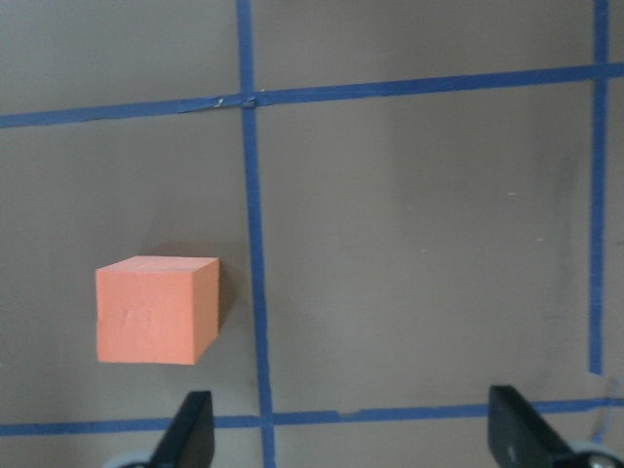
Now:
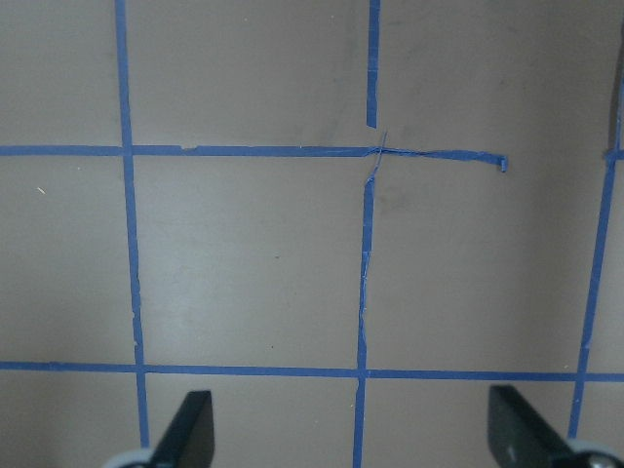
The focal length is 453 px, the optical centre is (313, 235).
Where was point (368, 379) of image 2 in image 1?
out of view
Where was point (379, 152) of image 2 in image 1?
[609, 403]
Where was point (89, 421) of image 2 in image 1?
out of view
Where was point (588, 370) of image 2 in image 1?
out of view
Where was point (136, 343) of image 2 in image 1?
out of view
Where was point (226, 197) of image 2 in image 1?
out of view
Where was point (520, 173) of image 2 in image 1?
out of view
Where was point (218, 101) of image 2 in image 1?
[388, 352]
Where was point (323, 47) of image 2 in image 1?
[527, 276]
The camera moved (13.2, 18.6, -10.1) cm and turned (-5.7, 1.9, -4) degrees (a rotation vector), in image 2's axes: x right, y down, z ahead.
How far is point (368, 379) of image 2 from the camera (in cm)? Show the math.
In image 1: out of view, so can't triangulate
Depth ~ 49.8 cm
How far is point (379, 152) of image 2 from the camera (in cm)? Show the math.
In image 1: (609, 403)
Lens distortion: small
With the camera's turn undone = (609, 403) rotated by (5.7, -1.9, 4) degrees = (569, 369)
Shift in y = 369 - 152 = 217 px
Pixels from centre = 369 - 235 = 134 px
Depth = (focal length * move down - pixels from centre * move ahead) / shift = (453 * 18.6 - 134 * (-10.1)) / 217 = (8425.8 - (-1353.4)) / 217 = 9779.2 / 217 = 45.1 cm
